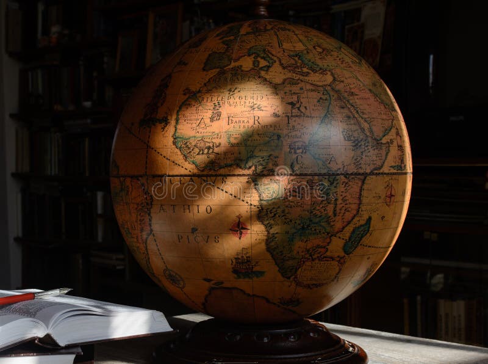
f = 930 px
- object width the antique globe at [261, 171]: 330 mm.
